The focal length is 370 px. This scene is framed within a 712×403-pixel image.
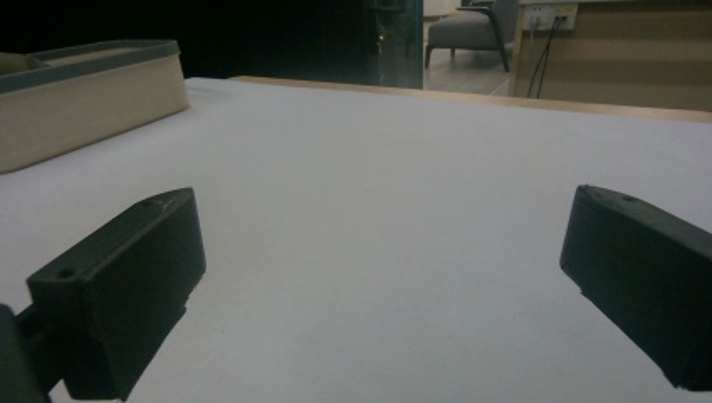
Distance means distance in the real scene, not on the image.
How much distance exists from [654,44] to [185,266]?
1.58 meters

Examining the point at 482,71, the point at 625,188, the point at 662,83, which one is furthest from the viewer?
the point at 482,71

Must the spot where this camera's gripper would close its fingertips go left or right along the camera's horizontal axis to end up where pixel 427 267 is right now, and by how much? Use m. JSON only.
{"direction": "right", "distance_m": 0.031}

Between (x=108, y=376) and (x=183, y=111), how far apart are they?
53.2cm

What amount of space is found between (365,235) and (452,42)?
3.17 meters

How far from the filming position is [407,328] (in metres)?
0.17

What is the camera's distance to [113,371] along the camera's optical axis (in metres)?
0.06

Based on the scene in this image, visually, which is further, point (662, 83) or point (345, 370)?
point (662, 83)

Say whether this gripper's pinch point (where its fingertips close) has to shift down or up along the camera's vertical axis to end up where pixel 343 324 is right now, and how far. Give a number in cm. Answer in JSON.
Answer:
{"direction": "down", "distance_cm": 5.3}

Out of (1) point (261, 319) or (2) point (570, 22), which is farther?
(2) point (570, 22)

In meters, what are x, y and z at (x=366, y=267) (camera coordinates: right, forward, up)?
(0.006, 0.207, -0.038)

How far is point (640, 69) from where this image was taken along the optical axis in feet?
4.03

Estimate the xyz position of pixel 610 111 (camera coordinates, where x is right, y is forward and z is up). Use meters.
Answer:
(0.299, 0.425, 0.105)

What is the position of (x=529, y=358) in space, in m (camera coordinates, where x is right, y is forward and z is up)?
(0.072, 0.149, -0.065)

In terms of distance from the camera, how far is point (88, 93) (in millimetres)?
411

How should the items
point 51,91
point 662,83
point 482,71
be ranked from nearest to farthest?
point 51,91, point 662,83, point 482,71

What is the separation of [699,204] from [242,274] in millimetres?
282

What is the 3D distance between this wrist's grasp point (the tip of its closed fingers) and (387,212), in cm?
14.3

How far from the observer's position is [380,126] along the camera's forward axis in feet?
1.31

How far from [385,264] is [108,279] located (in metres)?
0.16

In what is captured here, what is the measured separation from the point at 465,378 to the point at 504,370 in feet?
0.05

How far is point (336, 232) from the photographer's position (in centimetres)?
24.0

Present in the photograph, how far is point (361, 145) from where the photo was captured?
0.36 m

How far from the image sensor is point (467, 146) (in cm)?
33.3

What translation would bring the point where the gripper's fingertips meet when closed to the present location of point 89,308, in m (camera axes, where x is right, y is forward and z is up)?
(-0.051, -0.055, -0.010)

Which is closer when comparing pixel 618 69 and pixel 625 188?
pixel 625 188

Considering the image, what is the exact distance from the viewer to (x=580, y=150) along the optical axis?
1.000 feet
